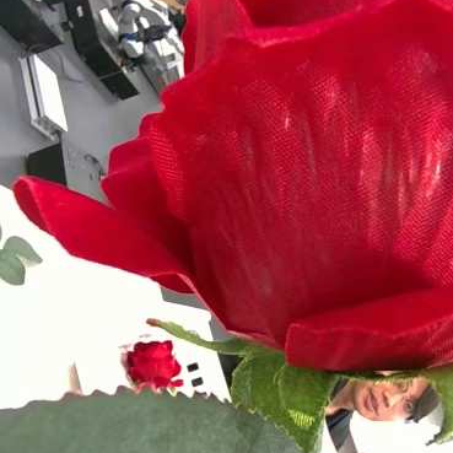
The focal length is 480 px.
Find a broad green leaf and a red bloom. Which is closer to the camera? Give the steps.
Broad green leaf: at (17, 242), depth ≈ 55.3 cm
Red bloom: at (156, 365), depth ≈ 67.8 cm
Depths: 55.3 < 67.8
Closer: broad green leaf
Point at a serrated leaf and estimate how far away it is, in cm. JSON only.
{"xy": [17, 275], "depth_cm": 53.5}
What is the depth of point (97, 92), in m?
3.36
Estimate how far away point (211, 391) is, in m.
0.79
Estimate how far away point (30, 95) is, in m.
2.34
